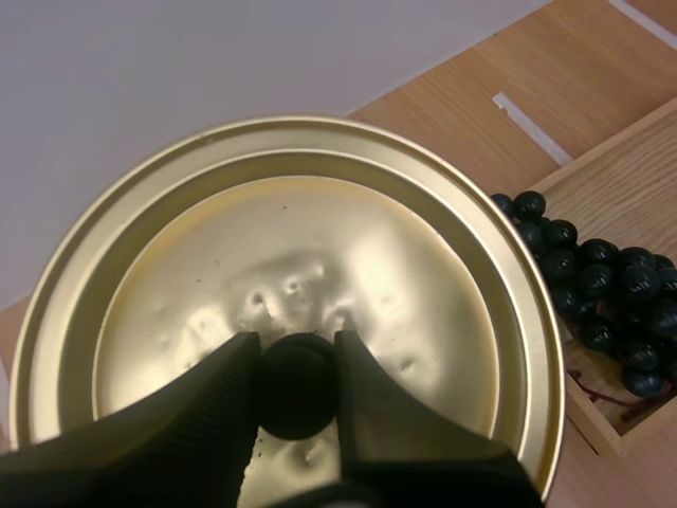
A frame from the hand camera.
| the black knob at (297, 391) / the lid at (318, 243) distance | 6cm |
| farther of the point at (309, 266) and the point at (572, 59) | the point at (572, 59) |
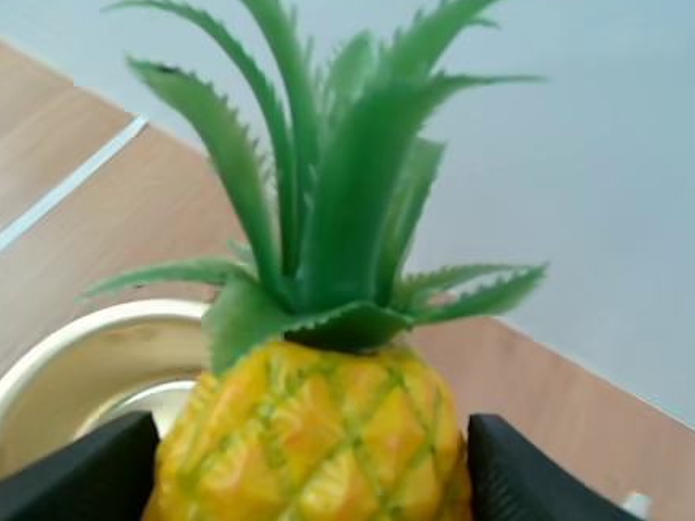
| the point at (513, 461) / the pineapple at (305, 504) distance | 3cm |
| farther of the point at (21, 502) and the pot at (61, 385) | the pot at (61, 385) |
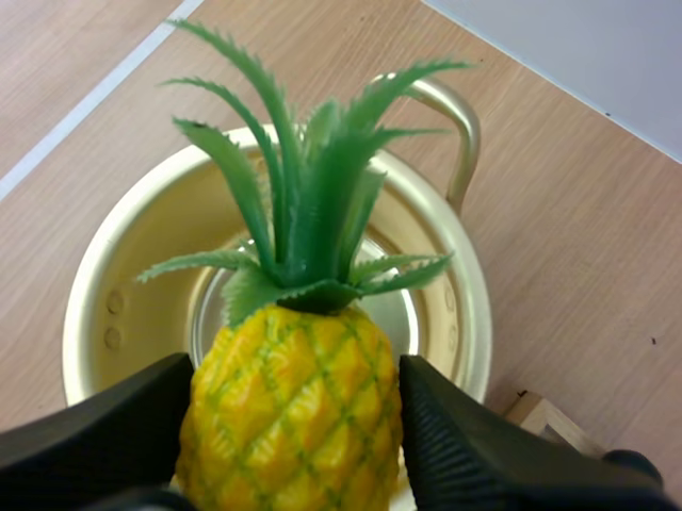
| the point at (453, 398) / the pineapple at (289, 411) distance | 4cm |
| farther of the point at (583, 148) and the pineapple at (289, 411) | the point at (583, 148) |
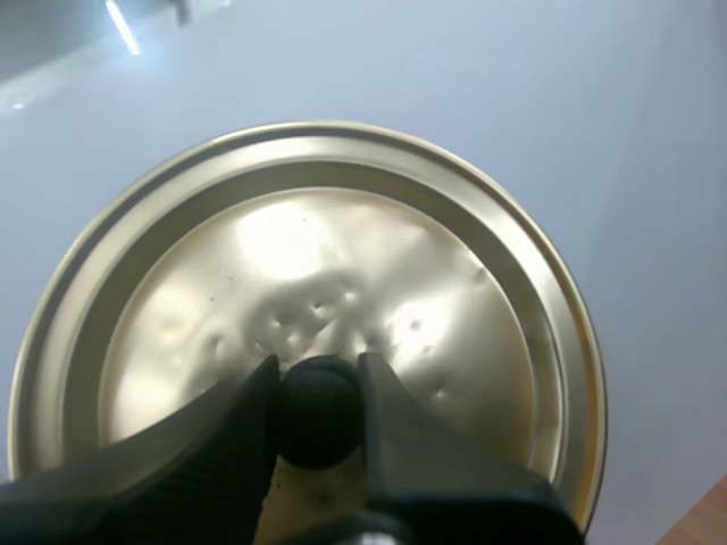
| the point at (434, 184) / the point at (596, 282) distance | 44cm |
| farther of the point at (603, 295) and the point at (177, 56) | the point at (603, 295) |
